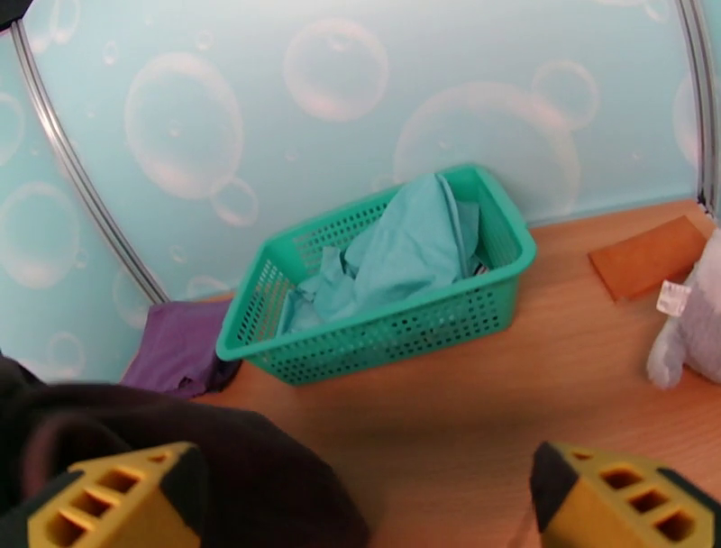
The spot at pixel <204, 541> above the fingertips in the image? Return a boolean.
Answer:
False.
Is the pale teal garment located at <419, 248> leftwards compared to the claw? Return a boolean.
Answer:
false
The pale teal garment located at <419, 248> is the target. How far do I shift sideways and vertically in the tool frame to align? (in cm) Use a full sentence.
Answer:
In the gripper's frame, pointing the fingers straight at the pale teal garment located at <419, 248> calls for a shift of 5.0 cm right and 6.3 cm down.
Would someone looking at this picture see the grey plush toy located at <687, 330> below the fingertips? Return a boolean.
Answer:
False.
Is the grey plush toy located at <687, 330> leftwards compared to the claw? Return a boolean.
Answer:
false
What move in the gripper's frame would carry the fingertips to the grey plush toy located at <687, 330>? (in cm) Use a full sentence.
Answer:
The fingertips will meet the grey plush toy located at <687, 330> after a gripper-frame move of 24.9 cm right, 4.5 cm down and 11.4 cm forward.
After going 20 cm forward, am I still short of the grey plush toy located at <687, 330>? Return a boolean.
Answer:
false
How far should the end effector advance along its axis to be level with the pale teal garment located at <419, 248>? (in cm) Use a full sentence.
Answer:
The fingertips would come level with the pale teal garment located at <419, 248> after a forward move of 30.8 cm.
